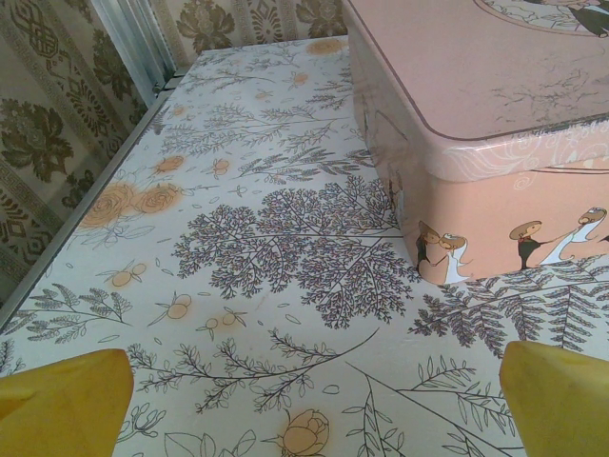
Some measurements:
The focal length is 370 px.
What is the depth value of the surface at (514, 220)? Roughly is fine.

around 15 cm

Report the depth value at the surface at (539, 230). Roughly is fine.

around 16 cm

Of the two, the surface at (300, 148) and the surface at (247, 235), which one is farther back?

the surface at (300, 148)

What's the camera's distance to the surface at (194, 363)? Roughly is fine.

around 18 cm

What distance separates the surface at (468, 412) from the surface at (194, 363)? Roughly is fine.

around 12 cm

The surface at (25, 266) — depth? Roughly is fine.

around 30 cm

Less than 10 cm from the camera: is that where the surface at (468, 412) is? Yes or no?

no

